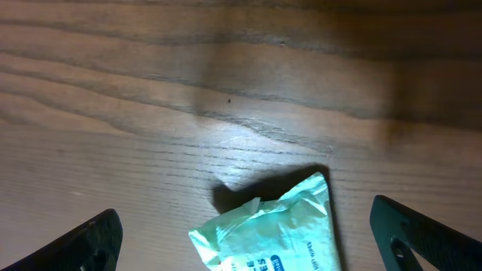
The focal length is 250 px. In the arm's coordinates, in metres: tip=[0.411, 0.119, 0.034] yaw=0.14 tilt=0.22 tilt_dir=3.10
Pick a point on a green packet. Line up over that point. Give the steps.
Green packet: pixel (272, 235)
Where the gripper would land: (256, 168)
Gap right in the picture ~ 0.013 m
Gap up in the picture ~ -0.024 m
Picture right, in the arm's axes = (cos(yaw), sin(yaw)) = (cos(0.14), sin(0.14)) = (0.990, 0.140)
Picture up, in the arm's axes = (-sin(yaw), cos(yaw)) = (-0.140, 0.990)
Move = gap right * picture right + gap up * picture up = 0.013 * (0.990, 0.140) + (-0.024) * (-0.140, 0.990) = (0.016, -0.022) m
New position = tip + move = (0.411, 0.119) + (0.016, -0.022) = (0.427, 0.097) m
Distance to move = sqrt(0.016**2 + (-0.022)**2) = 0.027 m
Already lined up (within 0.02 m)? 0.027 >= 0.02, so no
